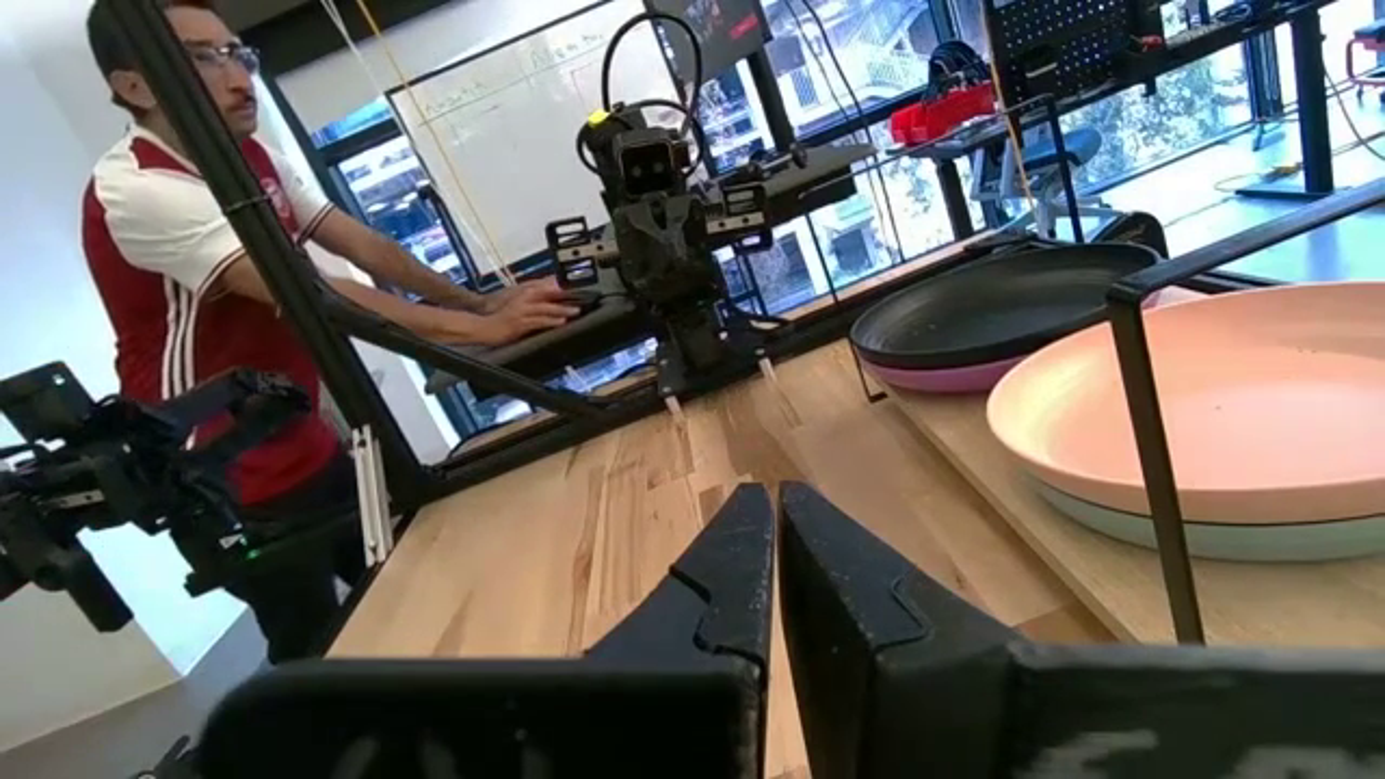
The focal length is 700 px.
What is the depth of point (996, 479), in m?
0.353
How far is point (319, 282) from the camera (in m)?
0.708
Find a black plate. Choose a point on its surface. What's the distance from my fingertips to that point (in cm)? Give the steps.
Where the fingertips would meet: pixel (777, 512), depth ≈ 10.9 cm
Black plate: pixel (983, 314), depth ≈ 50.6 cm
Ahead = object depth - fingertip depth = 50.6 - 10.9 = 39.7 cm
Right of the fingertips ≈ 18.8 cm
Down from the fingertips ≈ -7.5 cm
Distance = sqrt(ahead^2 + right^2 + down^2) = sqrt(39.7^2 + 18.8^2 + (-7.5)^2) = 44.6 cm
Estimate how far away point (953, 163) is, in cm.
254.8
